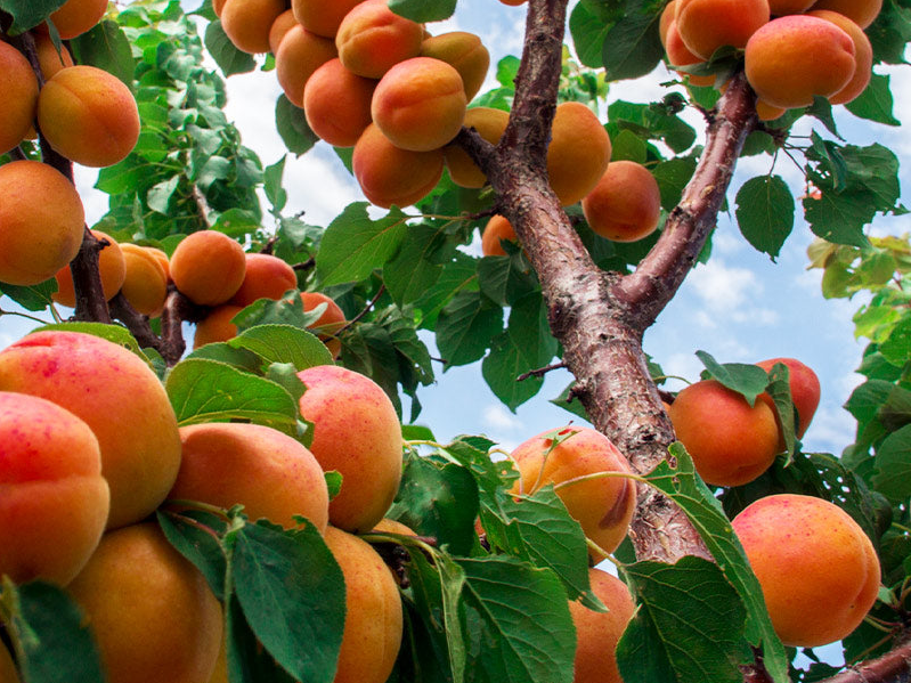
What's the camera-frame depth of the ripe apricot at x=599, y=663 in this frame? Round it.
16 inches
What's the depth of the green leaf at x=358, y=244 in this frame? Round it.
26 inches
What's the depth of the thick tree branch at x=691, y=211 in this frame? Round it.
22 inches
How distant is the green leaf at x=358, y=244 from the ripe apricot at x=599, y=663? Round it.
12 inches
